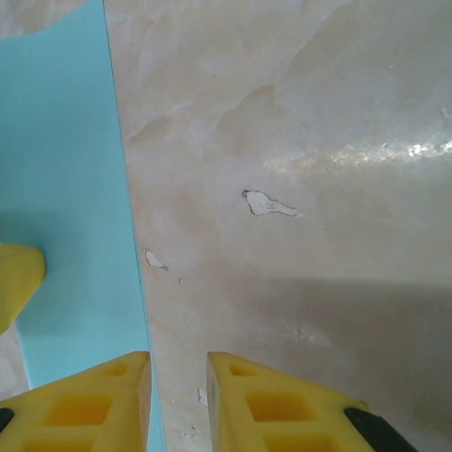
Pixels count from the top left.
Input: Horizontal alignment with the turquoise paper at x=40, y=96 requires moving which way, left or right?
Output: Left
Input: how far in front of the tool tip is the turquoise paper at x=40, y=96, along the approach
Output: Roughly 0.109m
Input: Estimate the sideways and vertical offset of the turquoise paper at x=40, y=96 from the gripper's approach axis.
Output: 0.063m to the left, 0.054m up
